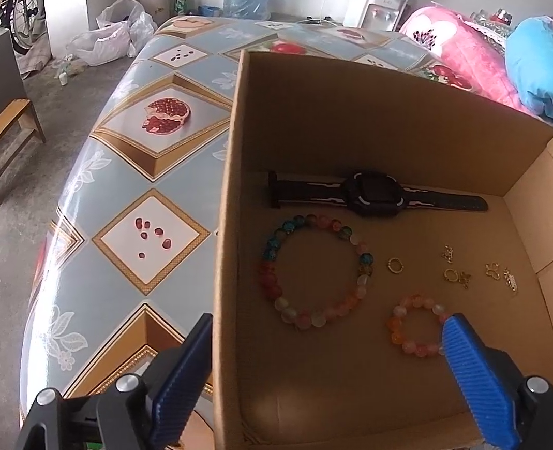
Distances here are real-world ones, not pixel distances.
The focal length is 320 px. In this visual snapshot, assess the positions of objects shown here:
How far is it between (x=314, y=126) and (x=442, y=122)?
0.343 feet

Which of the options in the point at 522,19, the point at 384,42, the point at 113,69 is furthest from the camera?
the point at 522,19

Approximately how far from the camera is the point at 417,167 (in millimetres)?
259

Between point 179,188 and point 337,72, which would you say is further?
point 179,188

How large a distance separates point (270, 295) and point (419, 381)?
4.62 inches

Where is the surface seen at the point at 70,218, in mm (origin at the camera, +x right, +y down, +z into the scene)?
(-173, -7, 224)

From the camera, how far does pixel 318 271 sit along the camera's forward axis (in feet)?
0.725

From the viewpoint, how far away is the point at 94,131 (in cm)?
29.2

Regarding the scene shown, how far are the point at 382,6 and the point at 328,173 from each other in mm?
1799

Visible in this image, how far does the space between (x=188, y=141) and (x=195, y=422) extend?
0.761 feet

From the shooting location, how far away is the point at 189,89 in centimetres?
33.3

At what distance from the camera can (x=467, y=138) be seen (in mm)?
231

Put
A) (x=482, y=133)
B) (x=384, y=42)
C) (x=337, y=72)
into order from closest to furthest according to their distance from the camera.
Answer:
(x=337, y=72) → (x=482, y=133) → (x=384, y=42)

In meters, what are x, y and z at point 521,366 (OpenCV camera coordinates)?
(0.196, 0.117, 0.183)

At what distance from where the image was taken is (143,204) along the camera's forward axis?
238 millimetres

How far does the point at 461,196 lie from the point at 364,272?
14.0 cm

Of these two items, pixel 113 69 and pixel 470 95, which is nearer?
pixel 470 95

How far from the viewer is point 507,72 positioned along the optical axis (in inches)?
16.99

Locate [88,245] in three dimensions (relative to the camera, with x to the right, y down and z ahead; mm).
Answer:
(-144, 14, 212)

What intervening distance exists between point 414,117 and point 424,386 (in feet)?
0.653

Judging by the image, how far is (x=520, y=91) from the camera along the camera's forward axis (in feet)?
1.291

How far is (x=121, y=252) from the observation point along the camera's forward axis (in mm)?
213

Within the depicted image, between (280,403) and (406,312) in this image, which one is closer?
(280,403)
